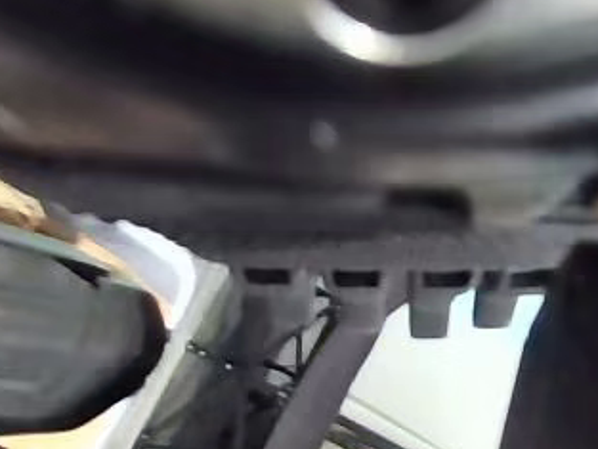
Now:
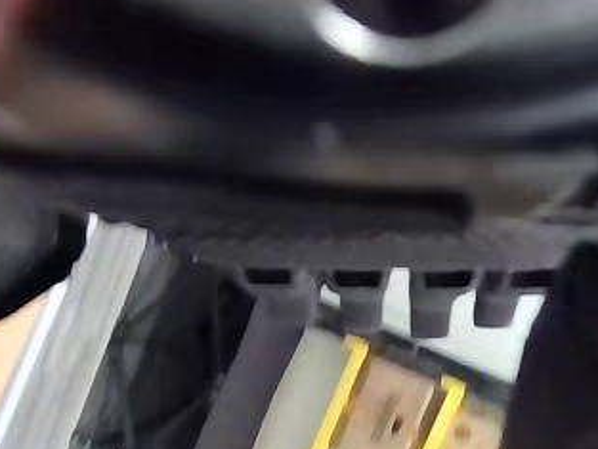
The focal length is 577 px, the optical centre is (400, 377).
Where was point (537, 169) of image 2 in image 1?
on the gripper
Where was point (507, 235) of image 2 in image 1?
on the gripper
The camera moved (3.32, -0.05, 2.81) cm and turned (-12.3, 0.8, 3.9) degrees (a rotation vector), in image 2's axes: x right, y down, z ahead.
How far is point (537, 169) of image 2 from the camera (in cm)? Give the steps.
In image 1: it moves with the camera, so can't triangulate
Estimated depth ~ 4.7 cm
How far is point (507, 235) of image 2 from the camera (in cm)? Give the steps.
In image 1: it moves with the camera, so can't triangulate
Estimated depth ~ 6.2 cm
